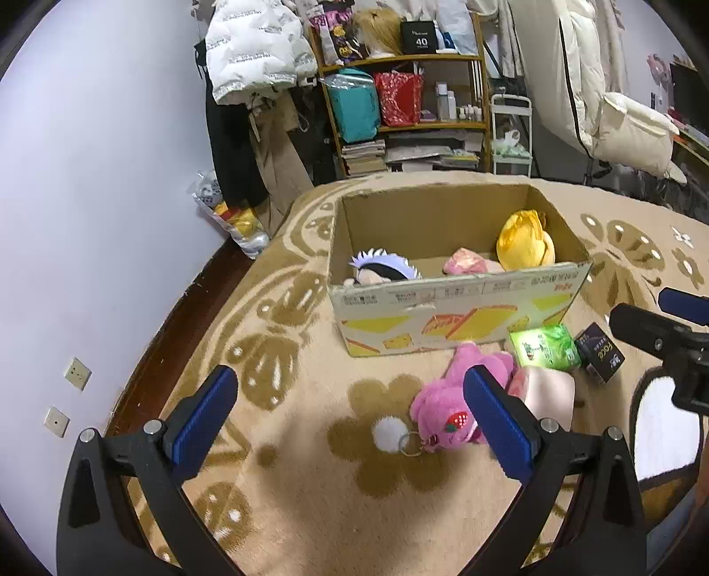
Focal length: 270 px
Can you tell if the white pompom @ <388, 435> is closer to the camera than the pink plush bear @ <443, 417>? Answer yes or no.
no
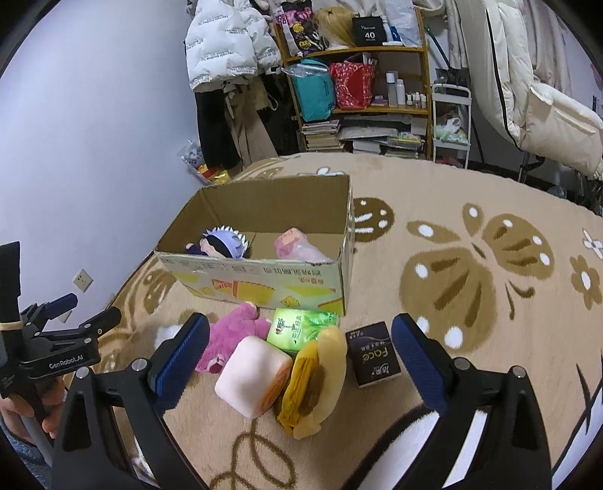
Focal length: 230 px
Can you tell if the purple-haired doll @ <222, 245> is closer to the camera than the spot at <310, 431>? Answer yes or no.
no
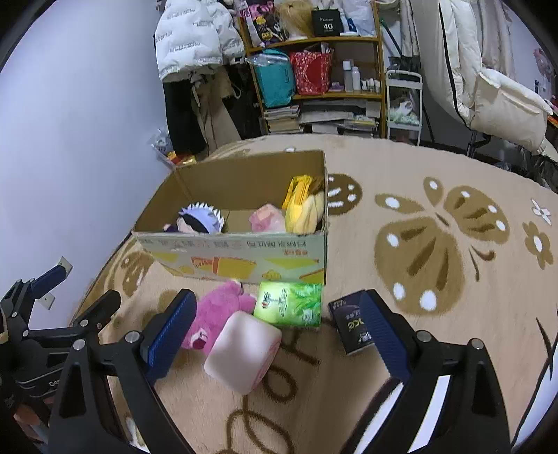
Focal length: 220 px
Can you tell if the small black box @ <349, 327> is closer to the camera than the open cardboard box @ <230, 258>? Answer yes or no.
yes
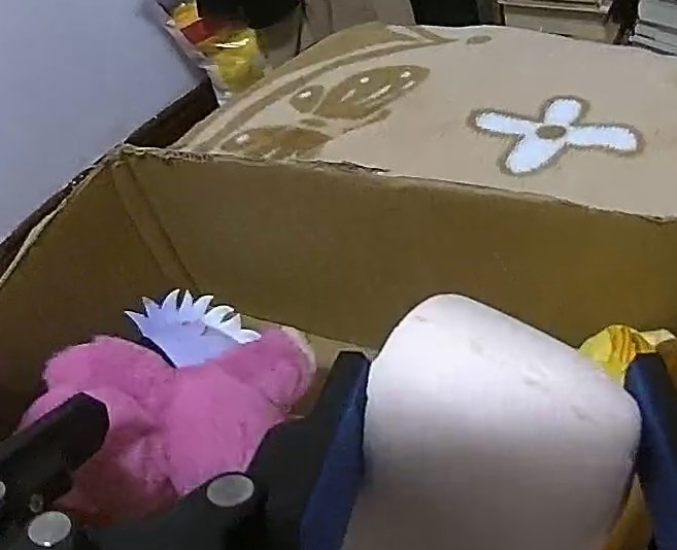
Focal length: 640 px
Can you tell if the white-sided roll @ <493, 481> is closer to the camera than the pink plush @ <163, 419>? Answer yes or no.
yes
